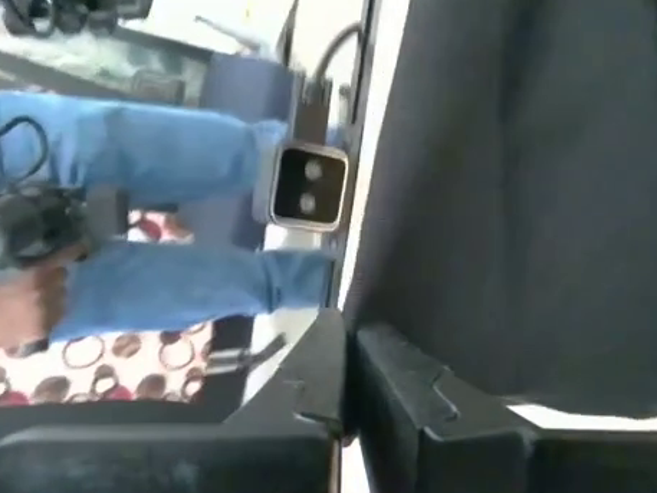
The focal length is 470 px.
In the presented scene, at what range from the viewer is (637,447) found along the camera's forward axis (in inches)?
1.41

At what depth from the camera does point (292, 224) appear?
0.250 m

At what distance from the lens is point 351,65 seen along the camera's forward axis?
0.879ft

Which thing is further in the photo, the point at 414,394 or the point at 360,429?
the point at 360,429

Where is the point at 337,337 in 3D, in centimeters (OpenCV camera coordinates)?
(0.1, 1.7, 8.7)

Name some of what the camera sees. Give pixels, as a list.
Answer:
- cloth [120, 362]

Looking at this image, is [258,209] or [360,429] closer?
[360,429]

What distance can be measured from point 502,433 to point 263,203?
213 millimetres

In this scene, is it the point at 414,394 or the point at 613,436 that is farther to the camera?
the point at 414,394

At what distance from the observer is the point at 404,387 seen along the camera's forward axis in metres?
0.069

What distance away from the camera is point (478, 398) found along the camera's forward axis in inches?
2.59

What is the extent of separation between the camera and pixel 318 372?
0.072m

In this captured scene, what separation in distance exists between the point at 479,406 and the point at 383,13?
0.238 metres

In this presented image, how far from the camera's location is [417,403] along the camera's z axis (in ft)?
0.210

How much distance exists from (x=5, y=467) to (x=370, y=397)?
0.059 m

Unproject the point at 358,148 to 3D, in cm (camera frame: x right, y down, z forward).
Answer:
(1.7, -5.5, 26.2)

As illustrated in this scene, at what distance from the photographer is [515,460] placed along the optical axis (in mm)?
40
